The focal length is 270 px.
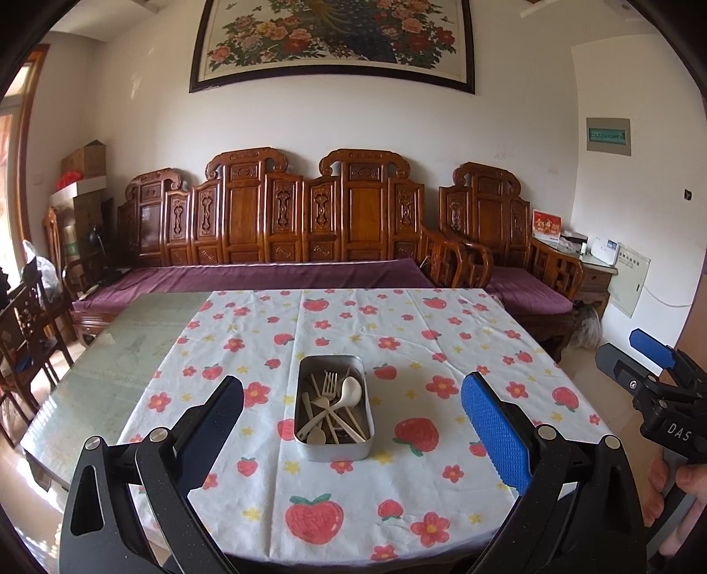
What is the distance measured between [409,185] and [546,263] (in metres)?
0.986

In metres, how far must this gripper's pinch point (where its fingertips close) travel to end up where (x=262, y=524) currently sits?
0.326

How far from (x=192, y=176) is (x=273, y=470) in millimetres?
1708

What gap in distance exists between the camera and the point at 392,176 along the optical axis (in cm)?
143.7

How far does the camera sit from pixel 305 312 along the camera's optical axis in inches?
30.88

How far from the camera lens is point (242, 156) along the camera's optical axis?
1330 millimetres

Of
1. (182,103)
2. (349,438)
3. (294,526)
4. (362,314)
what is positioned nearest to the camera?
(294,526)

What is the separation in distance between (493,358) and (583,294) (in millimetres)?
1282

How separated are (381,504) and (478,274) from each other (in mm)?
1097

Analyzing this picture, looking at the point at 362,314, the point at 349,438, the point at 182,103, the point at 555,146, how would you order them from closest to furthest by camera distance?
the point at 349,438 < the point at 362,314 < the point at 182,103 < the point at 555,146

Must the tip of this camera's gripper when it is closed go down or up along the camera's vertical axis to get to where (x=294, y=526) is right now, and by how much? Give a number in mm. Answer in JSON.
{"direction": "down", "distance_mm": 271}

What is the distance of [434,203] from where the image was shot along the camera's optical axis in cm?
154.6

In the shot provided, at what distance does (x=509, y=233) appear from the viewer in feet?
5.077

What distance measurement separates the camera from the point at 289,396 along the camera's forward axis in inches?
19.48

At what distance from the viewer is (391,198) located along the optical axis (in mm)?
1469

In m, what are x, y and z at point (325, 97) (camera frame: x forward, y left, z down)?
(1.248, 0.160, -1.178)

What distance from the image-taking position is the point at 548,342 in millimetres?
1206

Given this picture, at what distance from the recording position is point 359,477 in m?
0.349

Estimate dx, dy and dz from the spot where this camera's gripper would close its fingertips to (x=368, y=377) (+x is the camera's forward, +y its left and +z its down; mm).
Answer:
(424, -33, 127)

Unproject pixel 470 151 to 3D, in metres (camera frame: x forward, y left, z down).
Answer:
(1.418, -0.743, -0.946)

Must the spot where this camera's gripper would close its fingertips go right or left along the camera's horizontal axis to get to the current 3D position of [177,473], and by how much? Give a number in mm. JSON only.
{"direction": "left", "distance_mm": 52}

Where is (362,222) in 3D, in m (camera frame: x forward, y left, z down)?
(1.495, -0.054, -0.443)

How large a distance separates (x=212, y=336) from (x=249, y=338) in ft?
0.359

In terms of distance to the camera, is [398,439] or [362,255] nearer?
[398,439]

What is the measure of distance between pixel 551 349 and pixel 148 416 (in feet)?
5.756

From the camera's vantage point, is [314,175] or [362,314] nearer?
[362,314]
